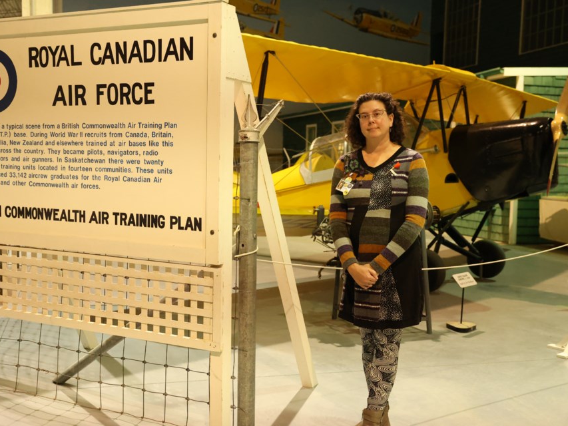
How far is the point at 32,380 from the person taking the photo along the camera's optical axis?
2.90 m

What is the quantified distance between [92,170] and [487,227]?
9.26 metres

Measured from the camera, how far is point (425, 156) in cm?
556

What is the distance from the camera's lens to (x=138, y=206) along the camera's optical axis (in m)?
2.10

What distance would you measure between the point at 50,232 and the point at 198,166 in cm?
82

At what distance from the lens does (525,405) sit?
9.08 ft

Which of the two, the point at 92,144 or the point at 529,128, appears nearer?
the point at 92,144

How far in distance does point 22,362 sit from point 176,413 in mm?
1294

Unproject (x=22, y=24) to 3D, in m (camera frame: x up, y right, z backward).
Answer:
(0.84, -1.16, -2.22)

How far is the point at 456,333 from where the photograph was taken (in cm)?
411

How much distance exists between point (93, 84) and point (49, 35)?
0.32 metres

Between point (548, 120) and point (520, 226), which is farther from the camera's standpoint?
point (520, 226)

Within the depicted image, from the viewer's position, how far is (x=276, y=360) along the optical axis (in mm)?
3410

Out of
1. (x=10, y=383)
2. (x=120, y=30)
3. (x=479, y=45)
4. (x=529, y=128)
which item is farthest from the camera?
(x=479, y=45)

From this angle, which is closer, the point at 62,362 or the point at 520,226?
the point at 62,362

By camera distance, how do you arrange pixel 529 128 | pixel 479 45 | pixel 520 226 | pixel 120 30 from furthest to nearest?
1. pixel 479 45
2. pixel 520 226
3. pixel 529 128
4. pixel 120 30

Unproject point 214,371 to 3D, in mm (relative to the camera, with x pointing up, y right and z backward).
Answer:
(-642, -282, -2051)

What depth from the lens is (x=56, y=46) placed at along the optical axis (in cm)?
218

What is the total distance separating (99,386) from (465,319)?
124 inches

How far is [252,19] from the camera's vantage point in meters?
14.4

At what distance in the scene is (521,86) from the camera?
361 inches

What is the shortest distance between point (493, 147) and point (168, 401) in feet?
13.4

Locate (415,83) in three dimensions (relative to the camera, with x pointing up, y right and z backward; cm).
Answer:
(137, 139, -539)
